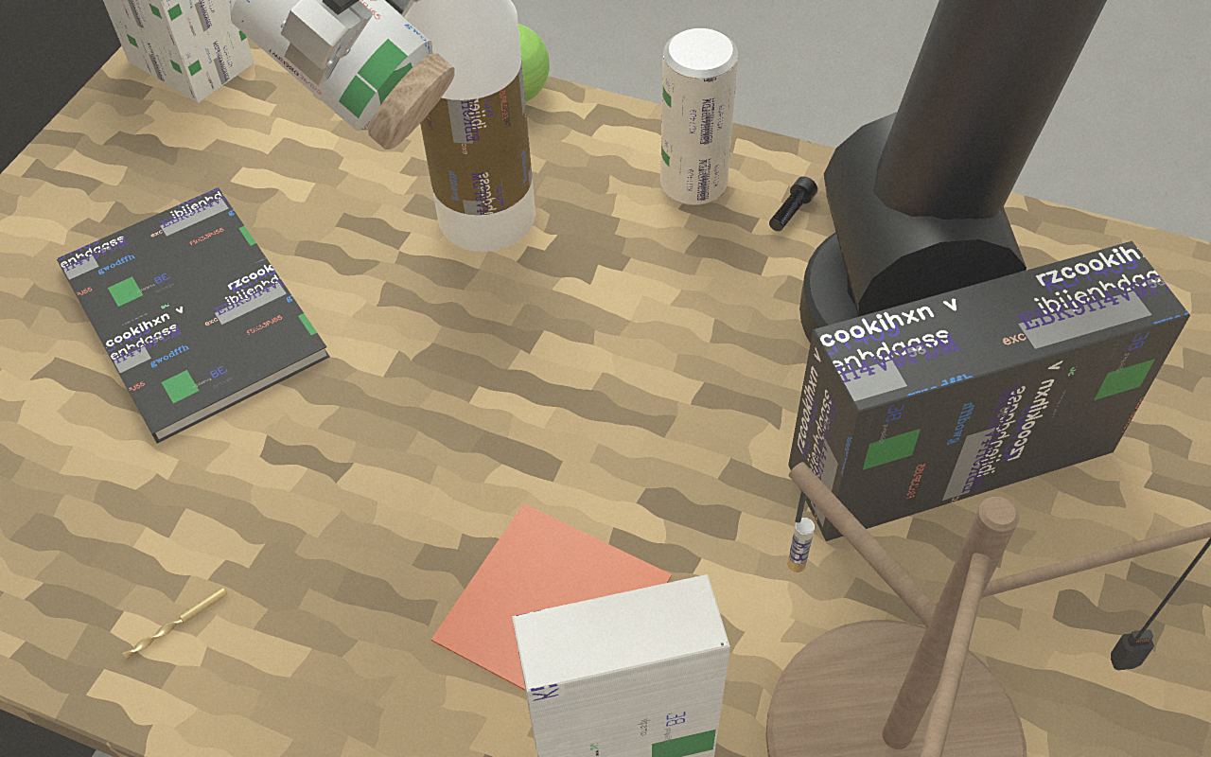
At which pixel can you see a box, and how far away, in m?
[626, 673], 0.569 m

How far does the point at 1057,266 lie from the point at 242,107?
0.674 meters

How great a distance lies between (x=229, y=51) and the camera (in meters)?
1.063

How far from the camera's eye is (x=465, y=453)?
850mm

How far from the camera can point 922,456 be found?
754mm

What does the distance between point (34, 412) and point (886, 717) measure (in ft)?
1.987

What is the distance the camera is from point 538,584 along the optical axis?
0.789 m

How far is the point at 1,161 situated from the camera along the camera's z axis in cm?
115.6

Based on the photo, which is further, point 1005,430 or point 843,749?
point 1005,430

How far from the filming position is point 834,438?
0.736 meters

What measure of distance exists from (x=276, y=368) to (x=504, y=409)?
0.535 feet

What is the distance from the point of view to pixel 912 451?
29.33 inches

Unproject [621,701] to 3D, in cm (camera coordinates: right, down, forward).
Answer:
(0.7, 15.3, 59.4)

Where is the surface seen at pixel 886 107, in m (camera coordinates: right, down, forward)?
(0.512, -0.493, 2.287)

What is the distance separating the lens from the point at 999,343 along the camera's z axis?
71.3 centimetres

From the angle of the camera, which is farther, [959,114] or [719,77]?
[719,77]

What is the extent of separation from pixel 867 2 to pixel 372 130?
2.002m

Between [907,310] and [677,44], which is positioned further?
[677,44]
